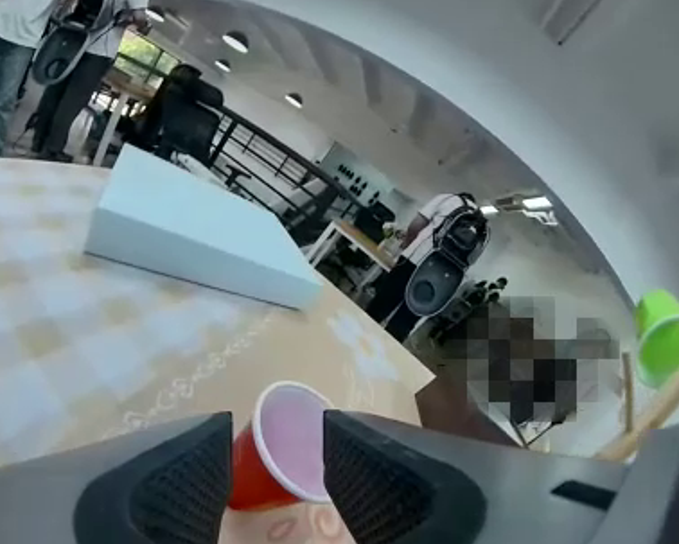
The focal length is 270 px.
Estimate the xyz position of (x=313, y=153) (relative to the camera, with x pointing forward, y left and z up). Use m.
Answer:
(4.332, 0.380, 1.973)

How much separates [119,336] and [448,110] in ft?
10.193

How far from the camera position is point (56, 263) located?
6.48 inches

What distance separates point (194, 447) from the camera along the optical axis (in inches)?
2.40

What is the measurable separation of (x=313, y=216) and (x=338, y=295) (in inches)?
83.63

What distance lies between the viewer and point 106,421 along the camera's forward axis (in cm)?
11.8

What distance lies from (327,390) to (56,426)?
0.279 metres

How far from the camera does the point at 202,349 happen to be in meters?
0.230

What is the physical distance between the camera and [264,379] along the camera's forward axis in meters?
0.261

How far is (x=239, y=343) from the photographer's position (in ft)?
0.907

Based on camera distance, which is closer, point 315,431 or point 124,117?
point 315,431

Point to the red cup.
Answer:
(281, 451)

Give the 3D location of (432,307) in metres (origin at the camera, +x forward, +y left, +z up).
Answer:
(1.888, -0.642, -0.243)

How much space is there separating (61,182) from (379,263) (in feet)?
7.666

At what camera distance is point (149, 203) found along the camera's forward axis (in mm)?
252

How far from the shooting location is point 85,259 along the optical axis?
0.637 ft

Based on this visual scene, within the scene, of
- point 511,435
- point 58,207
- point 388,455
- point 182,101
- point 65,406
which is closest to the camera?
point 388,455

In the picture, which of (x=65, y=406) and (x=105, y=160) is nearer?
(x=65, y=406)
